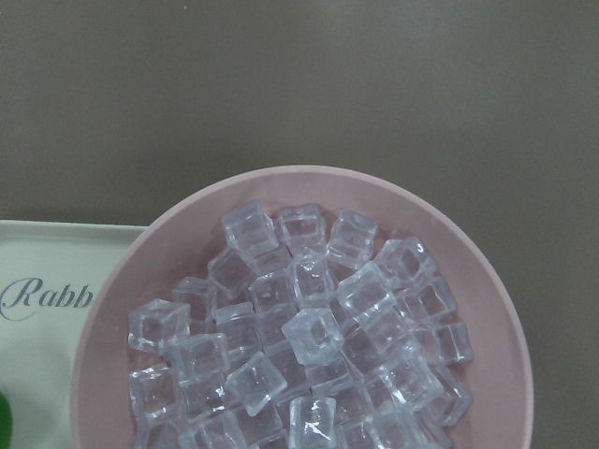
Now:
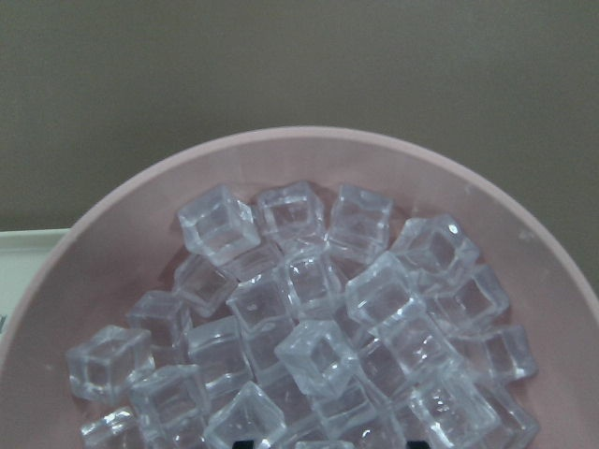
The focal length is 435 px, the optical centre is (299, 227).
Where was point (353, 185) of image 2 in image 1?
[350, 210]
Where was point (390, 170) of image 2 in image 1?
[378, 202]
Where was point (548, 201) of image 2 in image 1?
[497, 239]
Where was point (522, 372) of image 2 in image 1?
[462, 358]
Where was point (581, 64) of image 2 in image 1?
[529, 136]
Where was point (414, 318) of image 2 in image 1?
[387, 311]
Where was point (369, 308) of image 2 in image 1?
[354, 299]
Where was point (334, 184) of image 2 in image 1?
[336, 209]
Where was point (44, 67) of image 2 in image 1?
[109, 96]
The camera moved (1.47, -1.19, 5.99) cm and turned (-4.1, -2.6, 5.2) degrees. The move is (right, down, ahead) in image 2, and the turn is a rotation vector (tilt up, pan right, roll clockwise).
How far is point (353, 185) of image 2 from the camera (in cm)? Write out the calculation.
Same point in image 1: (350, 210)
Lens distortion: small
Corrected for the turn = (350, 210) rotated by (4.1, 2.6, -5.2) degrees = (367, 173)
Disparity in x = 367 − 353 = 14 px
Pixels from centre = 367 − 299 = 68 px
Depth = (focal length × move right − pixels from centre × move ahead) ÷ disparity = (435 × 1.47 − 68 × 5.99) ÷ 14 = (639.45 − 407.32) ÷ 14 = 232.13 ÷ 14 = 16.6 cm
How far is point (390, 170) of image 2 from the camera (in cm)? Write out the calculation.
Same point in image 1: (378, 202)
Lens distortion: small
Corrected for the turn = (378, 202) rotated by (4.1, 2.6, -5.2) degrees = (395, 162)
Disparity in y = 162 − 170 = -8 px, too small to triangulate
Depth ≈ 15.4 cm
